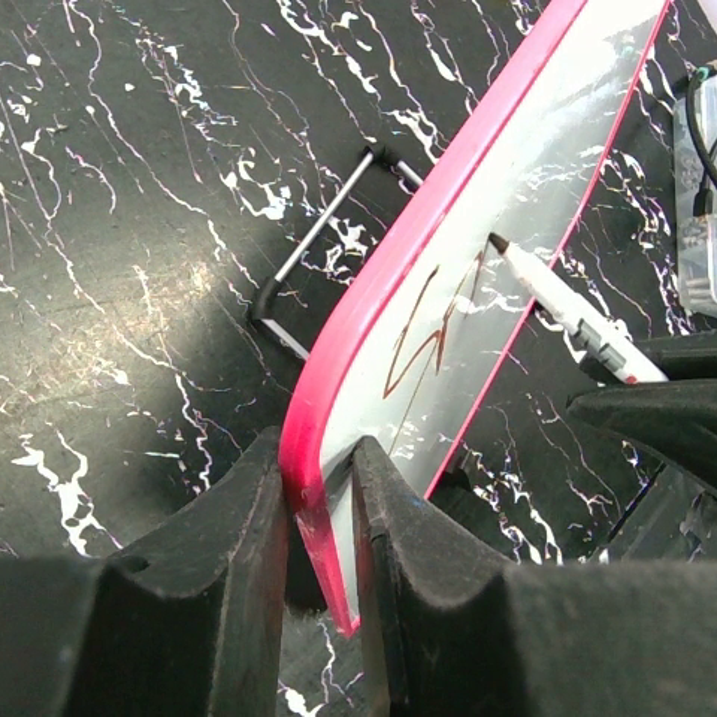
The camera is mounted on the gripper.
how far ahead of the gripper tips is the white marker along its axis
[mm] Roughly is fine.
48 millimeters or so.
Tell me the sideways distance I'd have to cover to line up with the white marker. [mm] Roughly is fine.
Estimate: 72 millimeters to the right.
